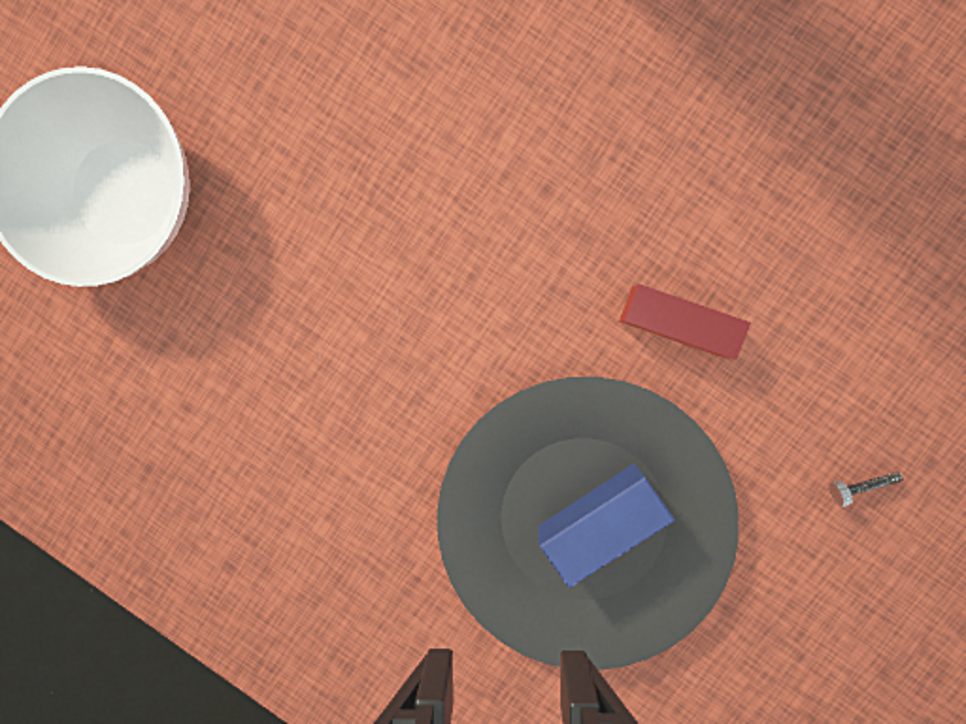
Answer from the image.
[INFO] distance, fingertips to the block seen at (602, 525): 17 centimetres
[INFO] shift to point the jaws at the plate seen at (551, 472): Right 3 centimetres, then up 1 centimetre
[INFO] required lateral move for the bowl seen at (89, 178): Left
[INFO] the bolt offset from gripper (L/R): Right 19 centimetres
